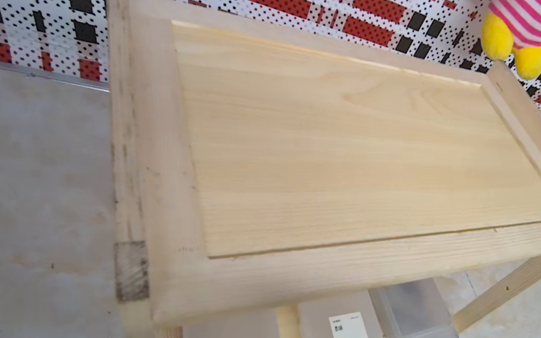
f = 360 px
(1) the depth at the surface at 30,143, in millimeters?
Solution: 434
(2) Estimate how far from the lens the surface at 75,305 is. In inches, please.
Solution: 13
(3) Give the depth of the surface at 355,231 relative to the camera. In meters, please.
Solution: 0.17
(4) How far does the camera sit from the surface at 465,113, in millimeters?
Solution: 275
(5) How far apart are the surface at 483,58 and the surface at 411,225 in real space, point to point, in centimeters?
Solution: 45
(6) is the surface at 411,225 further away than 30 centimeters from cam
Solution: no
